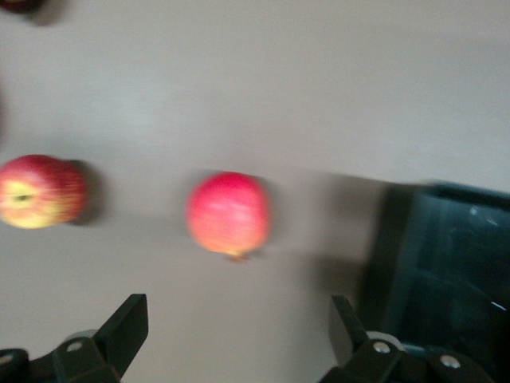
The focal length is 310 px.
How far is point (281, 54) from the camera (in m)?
0.310
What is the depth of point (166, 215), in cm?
33.9
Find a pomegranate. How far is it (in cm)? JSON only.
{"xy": [229, 212], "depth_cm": 26.7}
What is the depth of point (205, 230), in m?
0.275
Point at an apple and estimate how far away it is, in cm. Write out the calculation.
Location: (40, 192)
Opposite edges: (44, 155), (44, 227)
Size in the image = 227 - 155 = 72 px
Physical size ≈ 6.8 cm
Distance = focal length × physical size / size in the image = 310 × 6.8 / 72 = 29.3 cm
